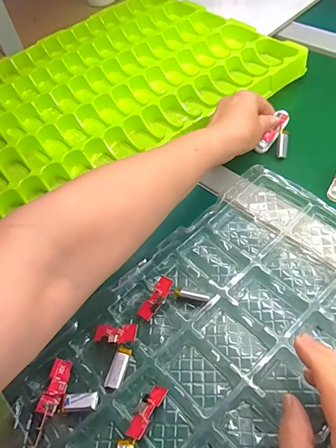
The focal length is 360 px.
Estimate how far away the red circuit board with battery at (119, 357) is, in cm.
31.3
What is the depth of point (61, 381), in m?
0.288
